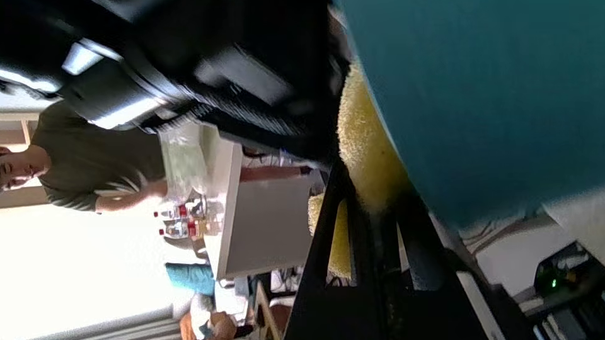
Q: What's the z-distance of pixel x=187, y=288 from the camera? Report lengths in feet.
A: 11.4
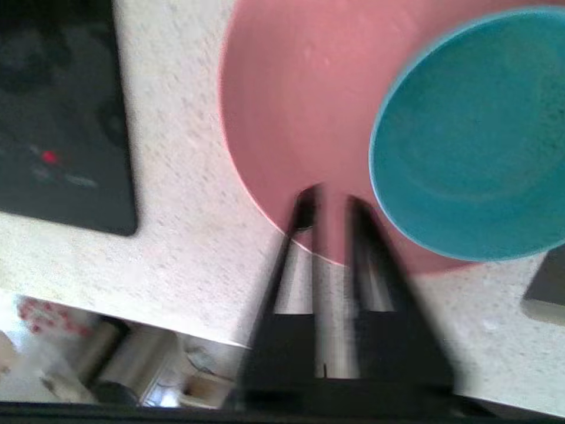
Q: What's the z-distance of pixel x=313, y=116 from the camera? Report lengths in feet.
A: 0.7
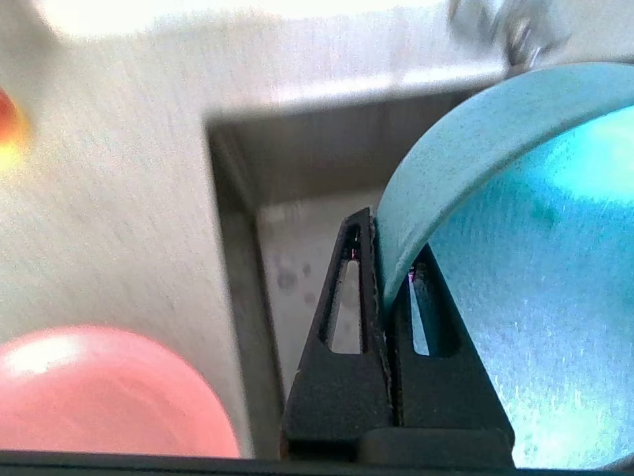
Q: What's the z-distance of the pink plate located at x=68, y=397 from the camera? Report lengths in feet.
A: 0.9
